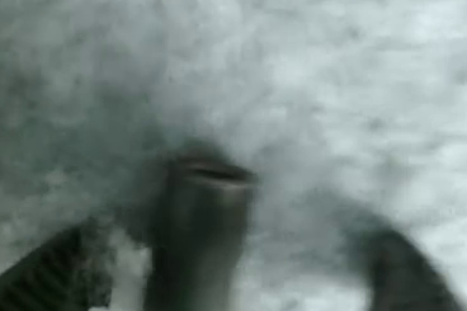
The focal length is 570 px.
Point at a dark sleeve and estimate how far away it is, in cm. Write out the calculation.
Pixel: (196, 254)
Opposite edges: (152, 246), (236, 265)
Size in pixels = √((236 - 152)² + (265 - 246)²) = 86 px
Physical size ≈ 1.6 cm
Distance = focal length · physical size / size in pixels = 570 · 1.6 / 86 = 10.6 cm
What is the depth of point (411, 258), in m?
0.11
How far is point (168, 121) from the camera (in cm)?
10.9
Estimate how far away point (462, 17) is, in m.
0.10
